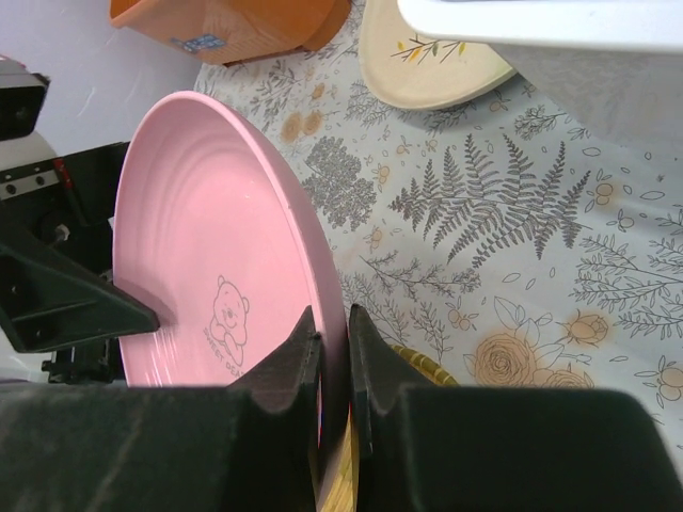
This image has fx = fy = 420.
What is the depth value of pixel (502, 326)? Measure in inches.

about 10.9 in

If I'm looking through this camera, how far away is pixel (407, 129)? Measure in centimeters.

about 37.1 cm

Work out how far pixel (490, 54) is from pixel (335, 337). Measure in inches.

about 10.1 in

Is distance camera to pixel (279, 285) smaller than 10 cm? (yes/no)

no

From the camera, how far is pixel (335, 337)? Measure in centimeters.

about 11.5 cm

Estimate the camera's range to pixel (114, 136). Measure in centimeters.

about 75.7 cm

